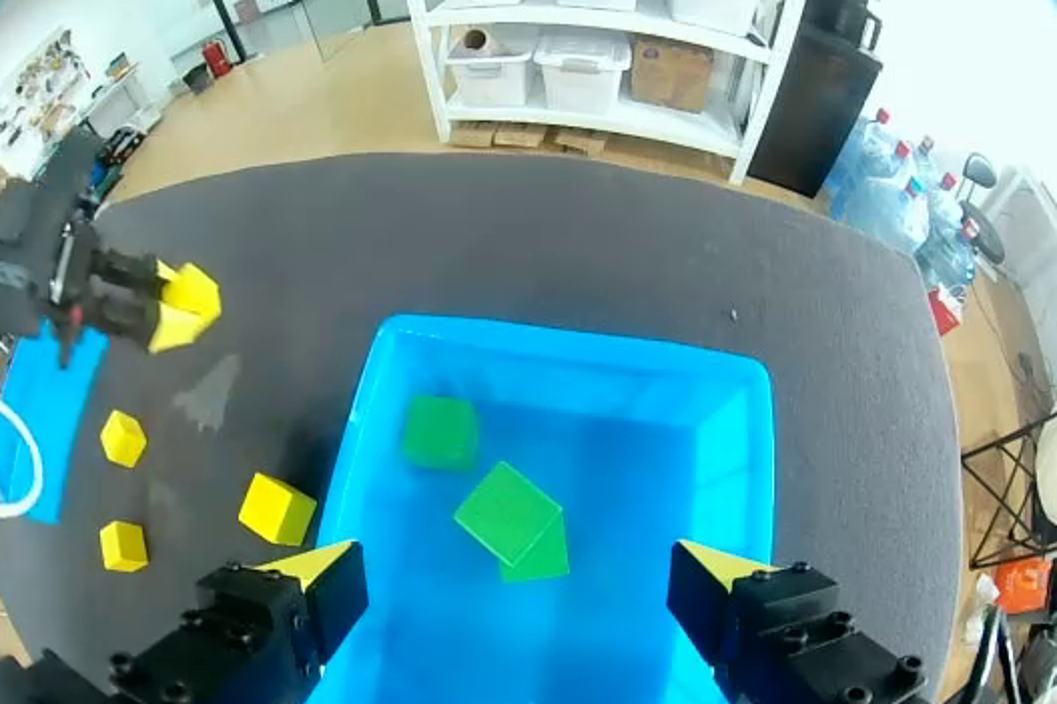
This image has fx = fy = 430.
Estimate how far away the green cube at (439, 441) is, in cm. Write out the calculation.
Actual span: about 3.7 cm
Opposite edges: (437, 469), (444, 397)
Span in the image = sqrt((444 - 437)^2 + (469 - 397)^2) = 72 px
Depth = focal length * actual span / span in the image = 430 * 3.7 / 72 = 22.1 cm
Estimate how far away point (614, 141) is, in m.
1.314
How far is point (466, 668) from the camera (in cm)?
18.1
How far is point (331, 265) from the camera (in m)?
0.282
